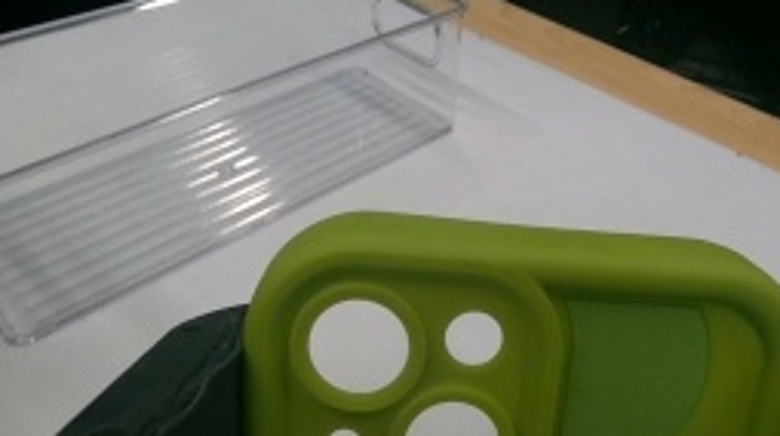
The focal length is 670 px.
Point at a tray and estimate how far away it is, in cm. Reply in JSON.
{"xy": [204, 66], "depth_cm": 36.8}
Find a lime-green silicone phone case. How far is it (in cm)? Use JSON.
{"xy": [597, 366], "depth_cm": 8.5}
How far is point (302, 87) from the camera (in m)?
0.315
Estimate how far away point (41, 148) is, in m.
0.321
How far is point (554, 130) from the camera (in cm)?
40.0
